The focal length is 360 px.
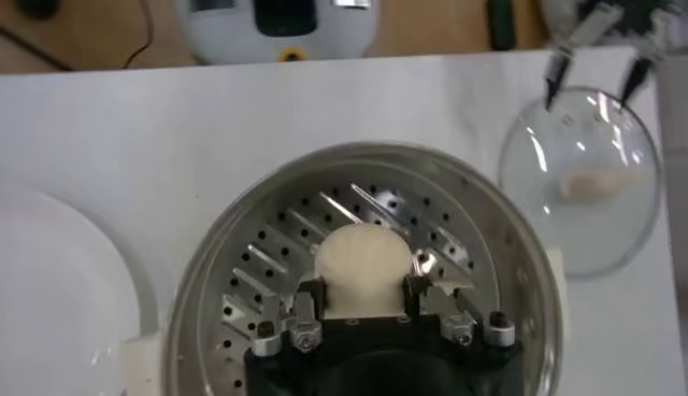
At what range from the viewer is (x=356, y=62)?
47.1cm

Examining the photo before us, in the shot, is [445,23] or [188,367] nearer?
[188,367]

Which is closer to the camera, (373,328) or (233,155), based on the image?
(373,328)

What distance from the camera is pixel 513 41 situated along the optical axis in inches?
51.93

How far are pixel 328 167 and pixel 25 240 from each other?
36.1 centimetres

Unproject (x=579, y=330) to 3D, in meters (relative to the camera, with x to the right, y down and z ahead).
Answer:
(0.361, 0.195, 0.543)

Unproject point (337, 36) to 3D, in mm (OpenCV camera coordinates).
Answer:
(-27, -461, 966)

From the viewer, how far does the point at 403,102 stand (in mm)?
488

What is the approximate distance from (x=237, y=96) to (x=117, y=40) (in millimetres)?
833

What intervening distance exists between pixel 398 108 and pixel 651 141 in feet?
1.351

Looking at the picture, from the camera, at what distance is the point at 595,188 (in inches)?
19.25

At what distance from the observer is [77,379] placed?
404mm

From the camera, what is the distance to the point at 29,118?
392 mm

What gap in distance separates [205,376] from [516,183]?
1.504 ft

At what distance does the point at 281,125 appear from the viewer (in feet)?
1.486

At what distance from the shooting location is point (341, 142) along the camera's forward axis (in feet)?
1.541

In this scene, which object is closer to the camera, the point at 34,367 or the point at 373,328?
the point at 373,328

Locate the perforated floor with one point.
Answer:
[269, 291]
